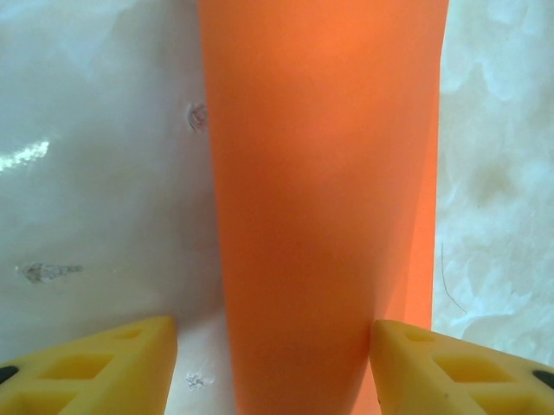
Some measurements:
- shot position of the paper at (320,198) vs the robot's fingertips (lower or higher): higher
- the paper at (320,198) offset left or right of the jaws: right 0.010 meters
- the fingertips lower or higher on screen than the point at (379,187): lower
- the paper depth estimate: 0.078 meters
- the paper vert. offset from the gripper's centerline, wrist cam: up 0.040 meters
